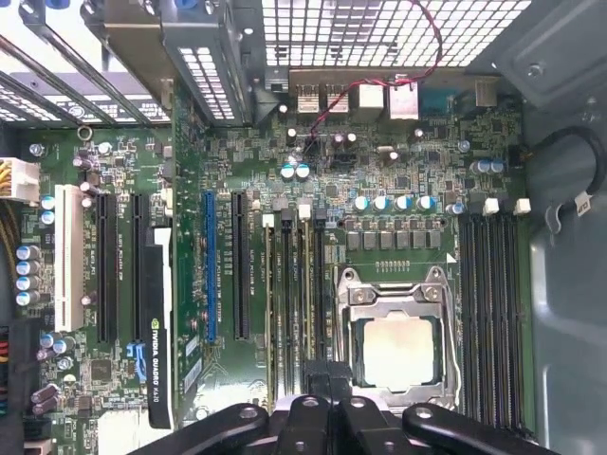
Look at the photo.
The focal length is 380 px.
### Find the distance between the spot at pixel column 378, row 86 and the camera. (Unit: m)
0.214

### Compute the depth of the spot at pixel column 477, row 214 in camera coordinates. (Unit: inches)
9.1

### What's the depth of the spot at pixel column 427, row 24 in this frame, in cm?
16.6

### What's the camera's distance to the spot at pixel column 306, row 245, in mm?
233

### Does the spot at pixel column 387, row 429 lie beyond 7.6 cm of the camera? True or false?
True.

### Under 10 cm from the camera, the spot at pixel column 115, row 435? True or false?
False.

